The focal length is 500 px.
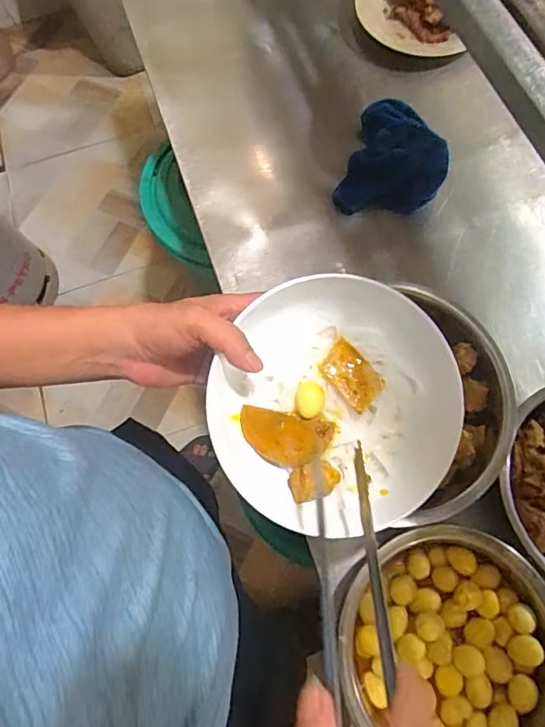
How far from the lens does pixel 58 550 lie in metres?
0.254

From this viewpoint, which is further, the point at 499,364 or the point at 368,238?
the point at 368,238

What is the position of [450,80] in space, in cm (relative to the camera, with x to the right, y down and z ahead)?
(27.0, -43.1, 70.6)

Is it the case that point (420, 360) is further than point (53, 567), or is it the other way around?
point (420, 360)

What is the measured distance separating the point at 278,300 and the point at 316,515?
0.562ft

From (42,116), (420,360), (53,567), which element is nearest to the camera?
(53,567)

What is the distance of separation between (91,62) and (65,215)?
604 millimetres

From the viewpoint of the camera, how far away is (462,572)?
476mm

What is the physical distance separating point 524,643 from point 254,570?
0.835 meters

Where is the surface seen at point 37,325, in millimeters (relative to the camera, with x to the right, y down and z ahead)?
(-175, -31, 387)

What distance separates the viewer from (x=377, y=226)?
0.649 metres

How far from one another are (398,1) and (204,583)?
2.747 ft

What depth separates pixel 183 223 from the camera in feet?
2.960

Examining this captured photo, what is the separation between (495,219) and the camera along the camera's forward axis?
0.633 metres

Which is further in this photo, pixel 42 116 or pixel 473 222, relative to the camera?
pixel 42 116

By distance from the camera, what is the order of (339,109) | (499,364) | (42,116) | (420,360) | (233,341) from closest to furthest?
(233,341) < (420,360) < (499,364) < (339,109) < (42,116)

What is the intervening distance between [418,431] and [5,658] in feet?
1.032

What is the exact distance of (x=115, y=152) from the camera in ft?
5.206

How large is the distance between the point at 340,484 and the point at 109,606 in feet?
0.690

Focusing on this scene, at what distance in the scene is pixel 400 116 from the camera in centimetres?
65.6

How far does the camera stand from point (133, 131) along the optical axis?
163.8cm

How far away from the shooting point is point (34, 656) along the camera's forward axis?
0.719ft

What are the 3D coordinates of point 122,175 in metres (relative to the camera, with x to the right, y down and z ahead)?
(-0.473, -0.603, 1.565)
